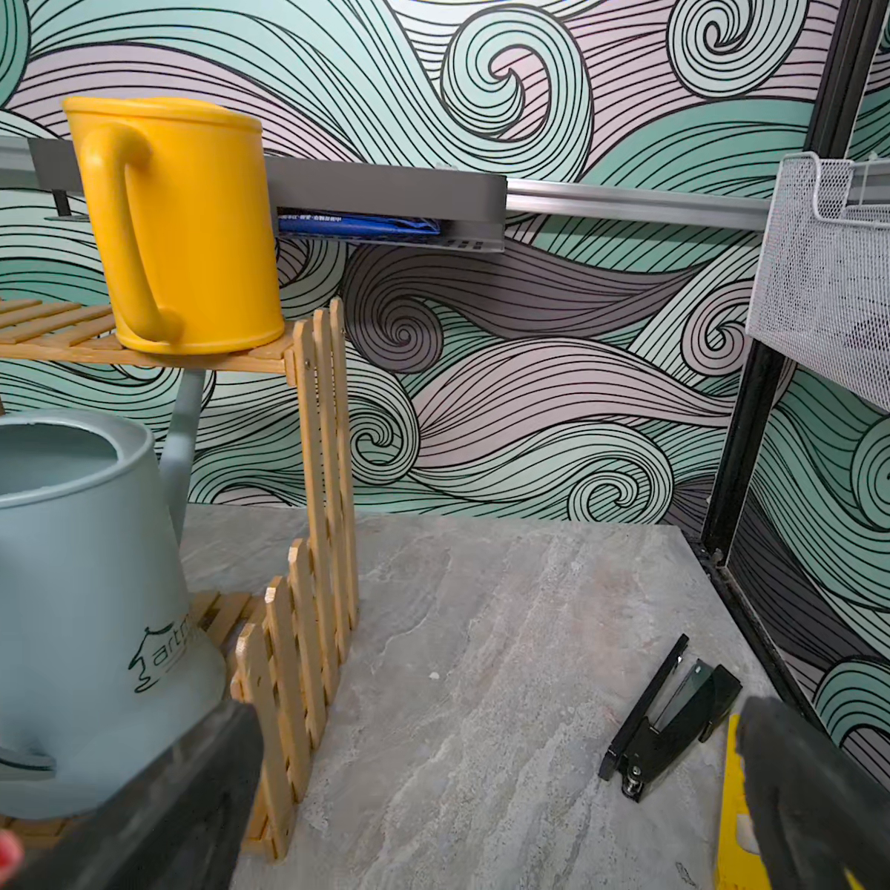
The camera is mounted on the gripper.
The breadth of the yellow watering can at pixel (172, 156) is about 9 cm.
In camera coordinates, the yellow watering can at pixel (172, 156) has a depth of 25 cm.
